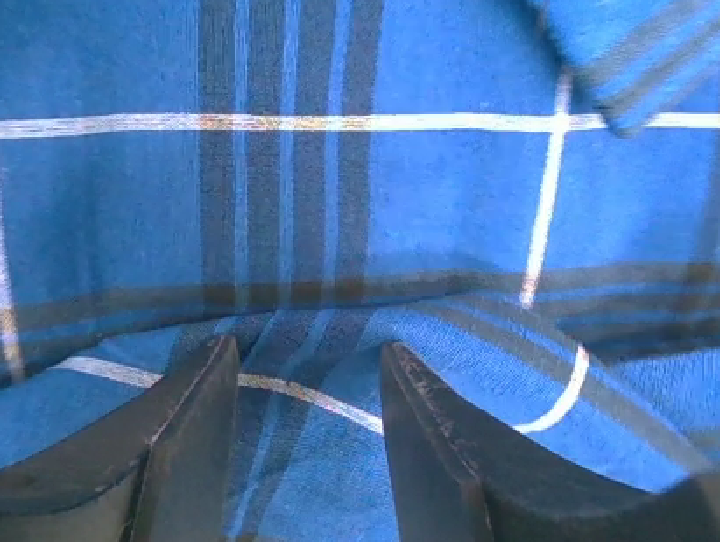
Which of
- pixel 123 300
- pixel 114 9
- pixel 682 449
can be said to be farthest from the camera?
pixel 682 449

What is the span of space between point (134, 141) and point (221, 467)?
0.07 m

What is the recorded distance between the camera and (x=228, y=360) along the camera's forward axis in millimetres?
136

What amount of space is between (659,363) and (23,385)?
15.6 centimetres

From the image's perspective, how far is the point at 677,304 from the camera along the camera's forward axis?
0.19 metres

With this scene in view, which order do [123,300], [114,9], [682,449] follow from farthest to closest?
[682,449] > [123,300] > [114,9]

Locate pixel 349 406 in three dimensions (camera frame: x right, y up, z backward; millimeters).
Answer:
(-3, -30, -153)

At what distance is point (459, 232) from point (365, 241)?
0.076ft

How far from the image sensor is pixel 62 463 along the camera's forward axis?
0.08 meters

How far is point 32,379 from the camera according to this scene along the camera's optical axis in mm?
146

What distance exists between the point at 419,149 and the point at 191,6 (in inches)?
2.27

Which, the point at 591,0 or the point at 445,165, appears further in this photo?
the point at 445,165

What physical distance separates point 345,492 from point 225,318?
4.9cm

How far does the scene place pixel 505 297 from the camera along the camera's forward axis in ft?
0.57

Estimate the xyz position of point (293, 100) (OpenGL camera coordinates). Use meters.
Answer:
(-0.014, 0.036, -0.147)

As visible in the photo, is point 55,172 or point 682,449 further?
point 682,449

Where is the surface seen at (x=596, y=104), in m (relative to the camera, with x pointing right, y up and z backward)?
(0.049, 0.035, -0.146)

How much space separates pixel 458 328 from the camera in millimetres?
157

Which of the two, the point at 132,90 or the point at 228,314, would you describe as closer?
the point at 132,90

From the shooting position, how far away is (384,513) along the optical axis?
160mm

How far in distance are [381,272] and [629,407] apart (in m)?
0.07

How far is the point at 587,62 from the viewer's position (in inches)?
5.47

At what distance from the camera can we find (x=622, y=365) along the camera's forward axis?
182 mm
